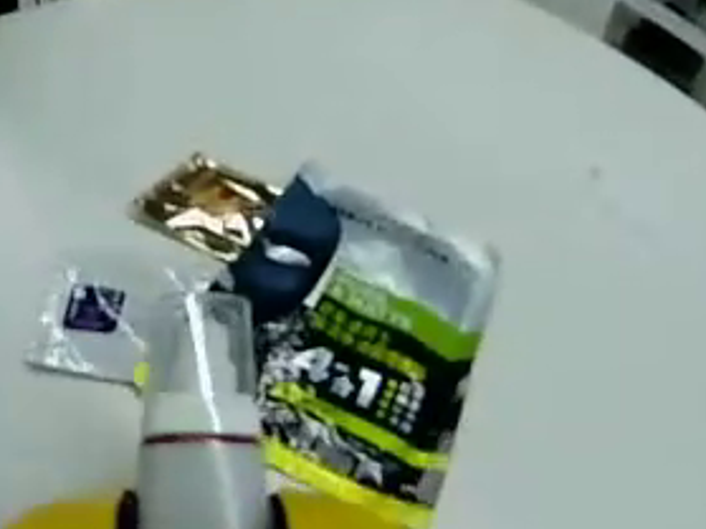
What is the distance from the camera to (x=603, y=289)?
29.1 centimetres

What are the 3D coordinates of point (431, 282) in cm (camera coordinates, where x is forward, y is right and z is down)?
(24.9, 3.7, 0.8)

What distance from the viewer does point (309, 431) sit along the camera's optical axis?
0.181 meters

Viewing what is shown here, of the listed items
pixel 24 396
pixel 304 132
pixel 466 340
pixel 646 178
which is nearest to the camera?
pixel 24 396

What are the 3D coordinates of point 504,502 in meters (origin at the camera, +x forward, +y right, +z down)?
(0.183, 0.062, 0.088)

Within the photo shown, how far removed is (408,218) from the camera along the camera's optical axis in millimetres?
281

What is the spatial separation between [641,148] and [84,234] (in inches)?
20.06

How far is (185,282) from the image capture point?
0.213m

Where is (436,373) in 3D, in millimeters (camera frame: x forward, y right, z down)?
(213, 35, 44)

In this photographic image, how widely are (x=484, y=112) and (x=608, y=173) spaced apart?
118 mm

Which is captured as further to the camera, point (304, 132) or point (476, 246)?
point (304, 132)

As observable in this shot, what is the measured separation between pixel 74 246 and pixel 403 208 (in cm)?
17.0

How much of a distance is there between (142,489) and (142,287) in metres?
0.122

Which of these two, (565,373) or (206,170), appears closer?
(565,373)

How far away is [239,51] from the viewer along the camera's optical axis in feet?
1.278

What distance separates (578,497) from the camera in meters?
0.191

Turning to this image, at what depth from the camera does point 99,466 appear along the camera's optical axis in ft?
0.490

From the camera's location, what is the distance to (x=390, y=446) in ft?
0.608

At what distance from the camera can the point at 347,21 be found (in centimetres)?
50.0

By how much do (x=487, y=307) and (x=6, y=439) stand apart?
21.1cm

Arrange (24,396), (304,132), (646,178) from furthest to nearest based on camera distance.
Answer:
(646,178) > (304,132) > (24,396)

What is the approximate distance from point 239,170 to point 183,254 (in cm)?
7.1
